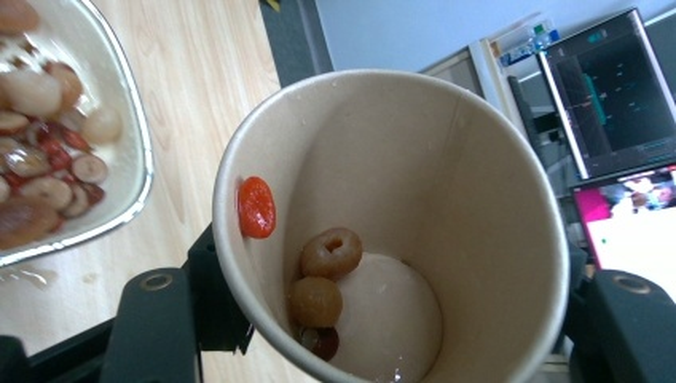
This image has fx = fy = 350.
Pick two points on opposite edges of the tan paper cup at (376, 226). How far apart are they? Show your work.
Actual size: about 7.1 cm
Endpoints: (212, 226), (562, 226)
Size in pixels = 562 - 212 = 350 px
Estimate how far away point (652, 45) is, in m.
1.276
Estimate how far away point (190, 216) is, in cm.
33.1
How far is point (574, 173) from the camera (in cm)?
147.7
